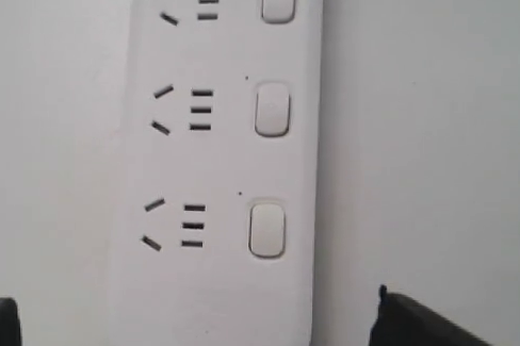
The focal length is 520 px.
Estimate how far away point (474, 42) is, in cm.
20.3
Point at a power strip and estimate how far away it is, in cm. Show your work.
Location: (211, 281)
Endpoints: (124, 177), (314, 184)
Size in pixels = √((314 - 124)² + (184 - 177)²) = 190 px
Actual size ≈ 6.6 cm
Distance from the camera = focal length · actual size / size in pixels = 520 · 6.6 / 190 = 18.1 cm
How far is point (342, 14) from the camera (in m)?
0.211
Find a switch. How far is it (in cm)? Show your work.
Location: (269, 219)
Endpoints: (267, 203), (267, 258)
Size in pixels = 258 - 203 = 55 px
Actual size ≈ 1.8 cm
Distance from the camera = focal length · actual size / size in pixels = 520 · 1.8 / 55 = 17.0 cm
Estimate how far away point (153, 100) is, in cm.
18.9
